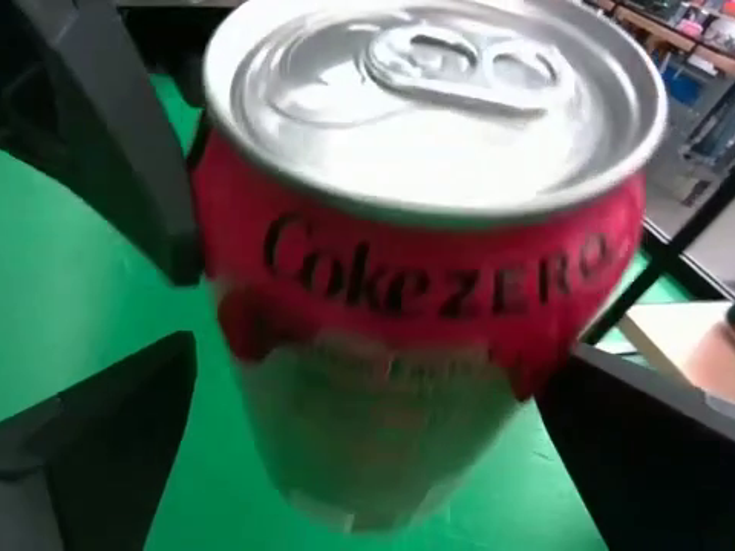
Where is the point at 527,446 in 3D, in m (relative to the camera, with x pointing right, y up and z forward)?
(0.086, -0.092, 0.277)

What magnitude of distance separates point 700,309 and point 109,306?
37.6 cm

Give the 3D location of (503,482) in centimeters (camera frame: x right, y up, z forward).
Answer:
(6.7, -10.3, 25.3)

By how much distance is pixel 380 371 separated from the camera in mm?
66

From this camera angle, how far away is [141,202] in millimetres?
68

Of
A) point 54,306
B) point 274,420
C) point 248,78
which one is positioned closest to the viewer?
point 248,78

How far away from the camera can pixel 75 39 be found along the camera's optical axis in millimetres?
68

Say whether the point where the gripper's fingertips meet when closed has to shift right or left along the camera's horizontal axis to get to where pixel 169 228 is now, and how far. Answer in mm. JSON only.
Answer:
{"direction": "left", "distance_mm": 28}

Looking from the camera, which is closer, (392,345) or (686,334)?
(392,345)

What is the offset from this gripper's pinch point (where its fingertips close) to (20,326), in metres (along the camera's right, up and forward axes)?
(-0.162, -0.006, 0.108)

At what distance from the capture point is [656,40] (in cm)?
308.1

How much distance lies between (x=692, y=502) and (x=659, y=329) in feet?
0.94

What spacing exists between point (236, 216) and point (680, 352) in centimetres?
32.5

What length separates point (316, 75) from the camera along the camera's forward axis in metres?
0.06

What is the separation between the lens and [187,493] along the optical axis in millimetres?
193

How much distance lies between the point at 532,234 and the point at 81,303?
9.66 inches

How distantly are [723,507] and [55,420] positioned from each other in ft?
0.28

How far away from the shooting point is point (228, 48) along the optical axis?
6.3cm

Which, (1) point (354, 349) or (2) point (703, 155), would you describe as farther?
(2) point (703, 155)

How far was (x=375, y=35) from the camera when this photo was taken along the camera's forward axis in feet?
0.22

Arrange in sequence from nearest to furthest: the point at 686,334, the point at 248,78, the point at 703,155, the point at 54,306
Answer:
the point at 248,78 → the point at 54,306 → the point at 686,334 → the point at 703,155

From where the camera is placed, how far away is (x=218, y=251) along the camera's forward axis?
6.3 centimetres

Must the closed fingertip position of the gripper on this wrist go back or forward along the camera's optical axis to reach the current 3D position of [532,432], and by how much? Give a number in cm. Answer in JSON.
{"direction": "forward", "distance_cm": 17.5}

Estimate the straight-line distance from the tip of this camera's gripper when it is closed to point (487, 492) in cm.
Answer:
17.0

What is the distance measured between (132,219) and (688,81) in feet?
11.83

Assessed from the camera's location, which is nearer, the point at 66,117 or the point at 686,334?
the point at 66,117

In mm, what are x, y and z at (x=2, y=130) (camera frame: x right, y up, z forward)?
(-77, 30, 97)
